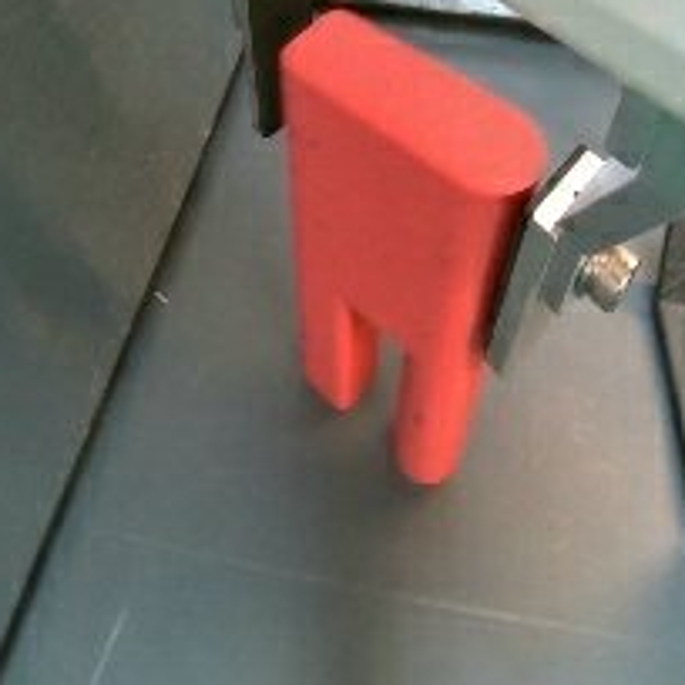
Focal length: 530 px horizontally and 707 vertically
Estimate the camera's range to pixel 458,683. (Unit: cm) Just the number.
15.7
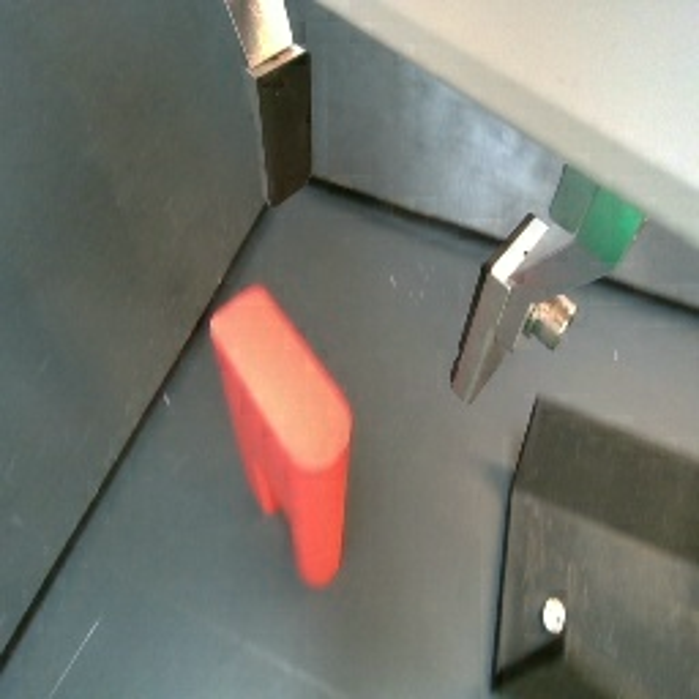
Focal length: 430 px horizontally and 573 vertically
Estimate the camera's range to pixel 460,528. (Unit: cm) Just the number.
23.0
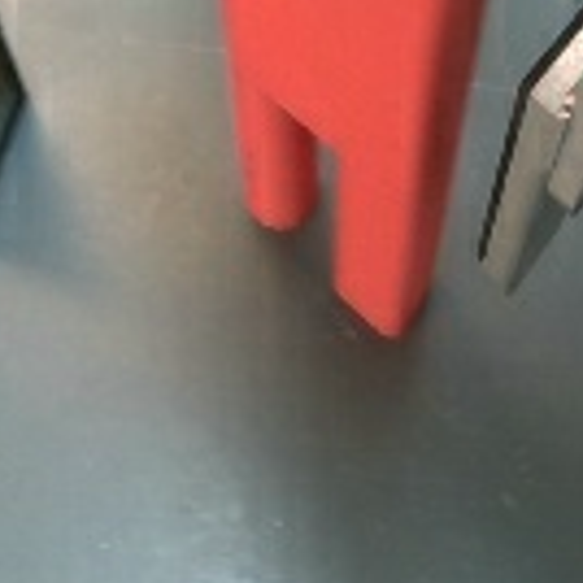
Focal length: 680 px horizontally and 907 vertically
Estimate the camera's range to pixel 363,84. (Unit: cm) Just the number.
13.5
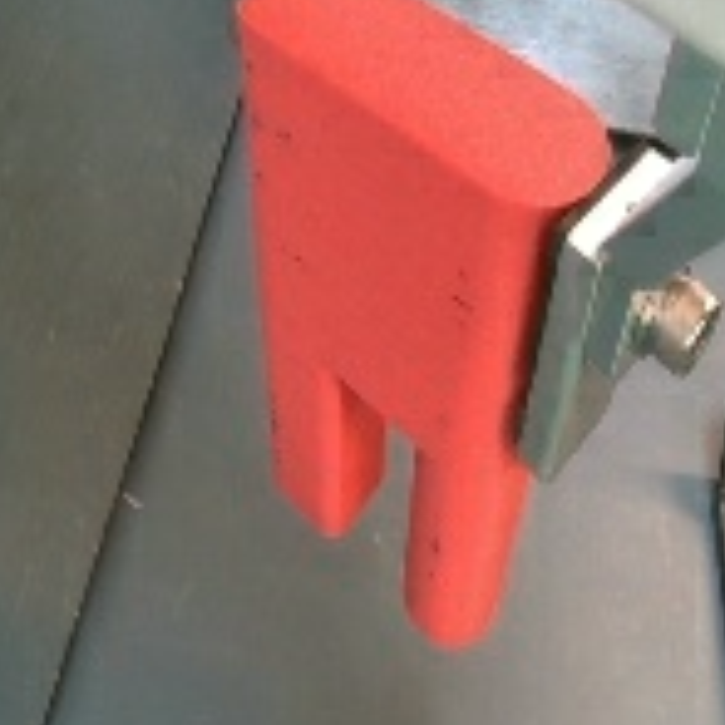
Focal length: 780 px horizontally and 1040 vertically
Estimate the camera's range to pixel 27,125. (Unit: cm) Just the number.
26.8
